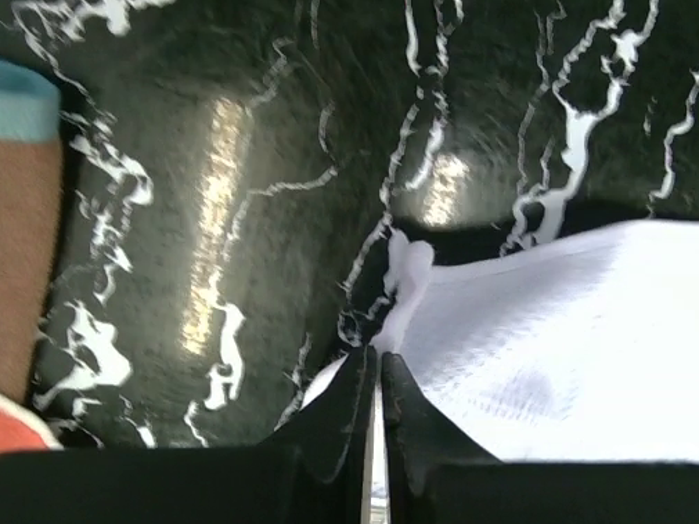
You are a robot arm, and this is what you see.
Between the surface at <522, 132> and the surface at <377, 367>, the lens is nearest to the surface at <377, 367>.
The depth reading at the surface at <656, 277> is 19.8 centimeters.
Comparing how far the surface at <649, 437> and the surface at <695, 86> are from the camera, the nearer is the surface at <695, 86>.
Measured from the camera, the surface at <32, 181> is 18.6 centimeters away.
